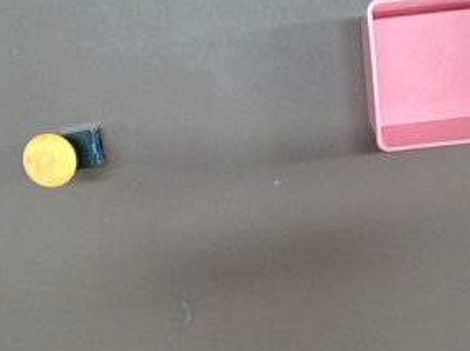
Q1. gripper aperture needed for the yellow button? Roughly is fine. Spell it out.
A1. Thirty-eight millimetres.

